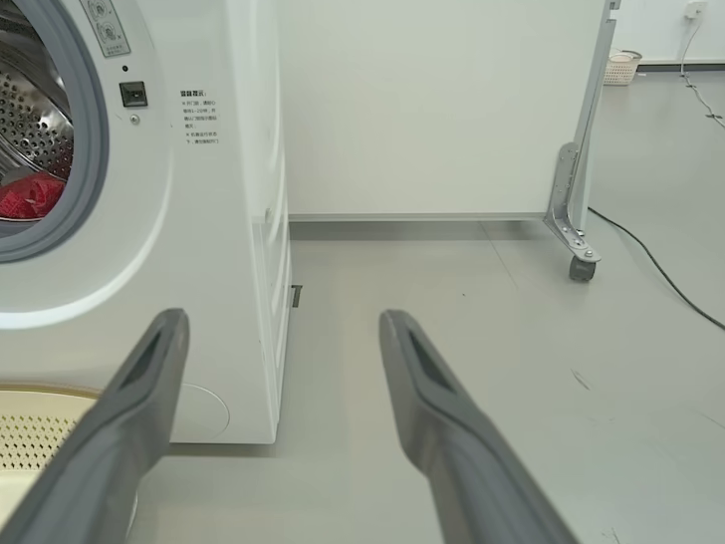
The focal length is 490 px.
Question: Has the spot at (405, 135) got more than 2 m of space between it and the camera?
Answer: No.

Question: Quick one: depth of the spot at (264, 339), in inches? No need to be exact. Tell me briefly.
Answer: From where the picture was taken, the spot at (264, 339) is about 20 in away.

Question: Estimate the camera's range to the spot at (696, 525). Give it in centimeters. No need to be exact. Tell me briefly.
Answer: In this image, the depth of the spot at (696, 525) is roughly 56 cm.

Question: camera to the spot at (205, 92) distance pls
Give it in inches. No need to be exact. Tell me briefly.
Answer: Along the camera's viewing axis, the spot at (205, 92) is 15 in out.

